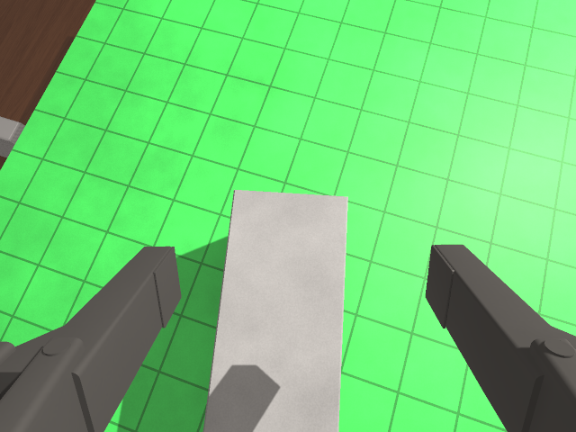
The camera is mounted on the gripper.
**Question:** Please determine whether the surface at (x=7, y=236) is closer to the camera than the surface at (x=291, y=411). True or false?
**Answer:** false

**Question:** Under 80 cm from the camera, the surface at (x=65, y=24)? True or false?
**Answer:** false

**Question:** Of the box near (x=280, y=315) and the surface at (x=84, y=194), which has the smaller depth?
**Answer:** The box near (x=280, y=315), by the look of it.

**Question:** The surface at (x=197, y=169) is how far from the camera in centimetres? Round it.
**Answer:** 30 cm from the camera.

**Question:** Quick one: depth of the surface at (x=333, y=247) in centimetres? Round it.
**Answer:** 19 cm or so.

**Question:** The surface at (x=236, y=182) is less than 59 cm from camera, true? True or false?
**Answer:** true

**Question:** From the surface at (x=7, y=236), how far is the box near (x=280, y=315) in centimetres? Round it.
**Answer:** Approximately 24 cm.

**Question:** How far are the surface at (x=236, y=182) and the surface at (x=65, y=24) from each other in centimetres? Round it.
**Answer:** My estimate is 153 cm.

